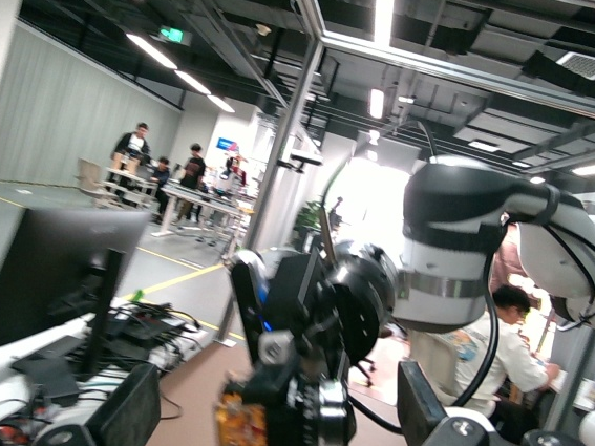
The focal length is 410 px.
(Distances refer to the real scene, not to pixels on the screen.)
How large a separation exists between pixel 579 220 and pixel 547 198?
2.44 inches

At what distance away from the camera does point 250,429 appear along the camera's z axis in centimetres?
24.5

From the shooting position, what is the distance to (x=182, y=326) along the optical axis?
139.2cm

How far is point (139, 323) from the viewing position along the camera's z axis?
126.2 cm

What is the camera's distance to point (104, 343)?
3.729 ft

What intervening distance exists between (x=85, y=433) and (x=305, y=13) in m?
1.264

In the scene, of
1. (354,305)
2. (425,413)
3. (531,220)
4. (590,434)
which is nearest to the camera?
(425,413)

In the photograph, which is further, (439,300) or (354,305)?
(439,300)

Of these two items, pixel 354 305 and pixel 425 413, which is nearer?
pixel 425 413

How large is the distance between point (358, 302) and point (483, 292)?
14.1cm

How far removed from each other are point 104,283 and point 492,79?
4.250 feet

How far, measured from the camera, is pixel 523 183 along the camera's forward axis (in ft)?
1.233

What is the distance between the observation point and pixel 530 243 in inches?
18.03

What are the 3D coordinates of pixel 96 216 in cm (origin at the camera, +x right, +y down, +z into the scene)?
(-48.1, -1.5, 98.0)

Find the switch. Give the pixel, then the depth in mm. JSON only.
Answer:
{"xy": [243, 426], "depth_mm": 245}

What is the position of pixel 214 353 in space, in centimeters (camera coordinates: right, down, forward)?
(-27.5, 43.3, 136.5)

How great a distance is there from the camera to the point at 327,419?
0.235 m

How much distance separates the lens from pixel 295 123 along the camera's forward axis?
1.377m
